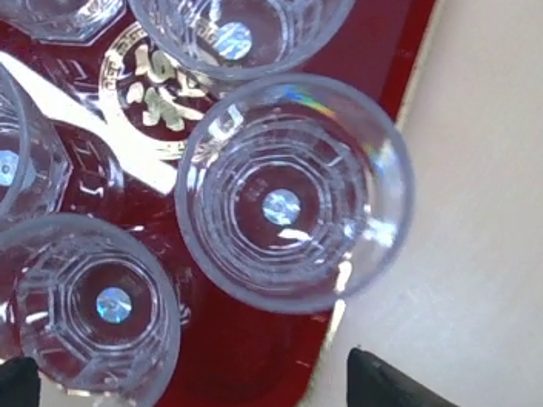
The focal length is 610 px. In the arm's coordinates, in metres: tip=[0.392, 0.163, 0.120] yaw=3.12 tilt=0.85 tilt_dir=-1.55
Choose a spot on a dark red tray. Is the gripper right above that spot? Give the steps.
Dark red tray: pixel (248, 361)
Going straight down, the gripper lands at: (209, 334)
Error right in the picture ≈ 0.015 m
Error up in the picture ≈ -0.011 m
Picture right, in the arm's axes = (cos(yaw), sin(yaw)) = (cos(3.12), sin(3.12)) = (-1.000, 0.022)
Picture up, in the arm's axes = (-sin(yaw), cos(yaw)) = (-0.022, -1.000)
Move = error right · picture right + error up · picture up = 0.015 · (-1.000, 0.022) + (-0.011) · (-0.022, -1.000) = (-0.015, 0.011) m
New position = tip + move = (0.392, 0.163) + (-0.015, 0.011) = (0.377, 0.174) m
Length of the move = √((-0.015)² + 0.011²) = 0.019 m
Lined up (within 0.02 m)? 0.019 < 0.02, so yes
